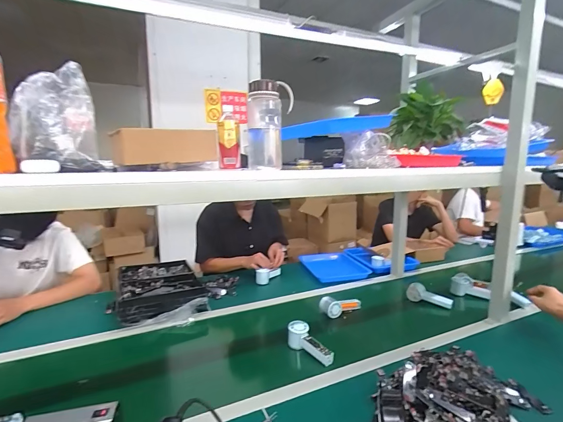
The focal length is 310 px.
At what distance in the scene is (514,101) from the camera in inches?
35.27

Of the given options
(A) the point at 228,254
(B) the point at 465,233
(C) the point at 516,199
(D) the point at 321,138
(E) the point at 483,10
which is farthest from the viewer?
(B) the point at 465,233

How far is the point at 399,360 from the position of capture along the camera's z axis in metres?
0.801

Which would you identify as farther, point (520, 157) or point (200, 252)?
point (200, 252)

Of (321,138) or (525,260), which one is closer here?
(321,138)

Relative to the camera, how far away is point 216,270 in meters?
1.452

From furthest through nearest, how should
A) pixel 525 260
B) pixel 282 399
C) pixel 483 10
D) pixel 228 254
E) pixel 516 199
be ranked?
pixel 525 260 > pixel 228 254 > pixel 483 10 > pixel 516 199 > pixel 282 399

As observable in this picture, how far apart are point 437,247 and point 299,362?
1.091 meters

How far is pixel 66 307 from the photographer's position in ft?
3.596

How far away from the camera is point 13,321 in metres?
0.985

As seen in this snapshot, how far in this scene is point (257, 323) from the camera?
1157 millimetres

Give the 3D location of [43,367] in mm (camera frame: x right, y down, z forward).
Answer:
(-669, 440, 867)

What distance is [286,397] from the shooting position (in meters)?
0.680

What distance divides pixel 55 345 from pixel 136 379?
1.086ft

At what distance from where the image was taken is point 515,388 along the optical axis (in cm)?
68.1

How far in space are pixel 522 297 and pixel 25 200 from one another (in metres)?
1.421

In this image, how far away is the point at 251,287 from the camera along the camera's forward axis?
1.296 meters

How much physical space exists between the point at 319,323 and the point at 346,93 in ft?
3.689

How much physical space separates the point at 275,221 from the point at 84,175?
1073 millimetres

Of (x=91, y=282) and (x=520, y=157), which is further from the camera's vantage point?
(x=91, y=282)

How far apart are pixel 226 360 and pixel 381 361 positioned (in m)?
0.417

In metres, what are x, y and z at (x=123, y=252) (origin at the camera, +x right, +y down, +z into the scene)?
(-1.314, 0.341, 2.562)

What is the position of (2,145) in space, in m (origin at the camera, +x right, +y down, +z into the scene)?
(-0.448, -0.106, 0.496)
